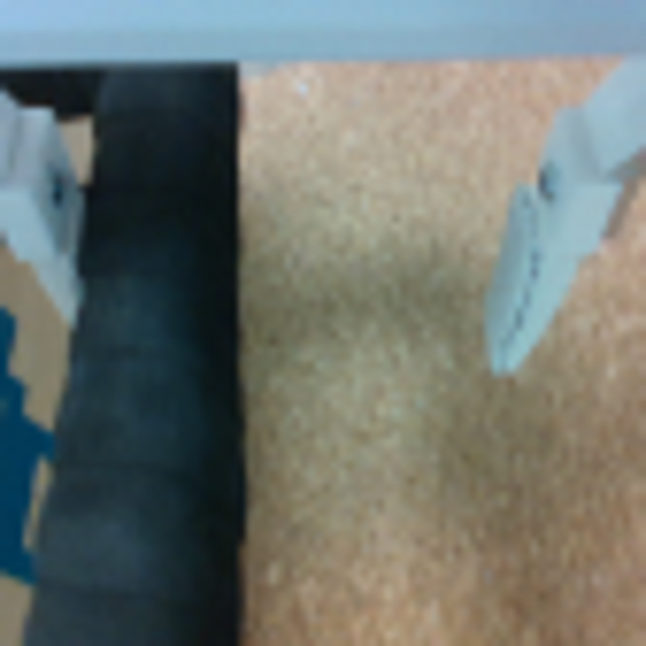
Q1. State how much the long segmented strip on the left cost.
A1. I can't tell what the strip cost from a photo.

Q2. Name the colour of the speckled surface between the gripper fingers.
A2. Tan or light brown

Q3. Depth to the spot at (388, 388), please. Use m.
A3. 0.295

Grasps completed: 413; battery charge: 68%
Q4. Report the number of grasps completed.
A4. 413 grasps have been completed.

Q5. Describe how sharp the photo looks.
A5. Blurry and low-resolution

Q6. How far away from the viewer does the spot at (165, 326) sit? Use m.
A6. 0.135

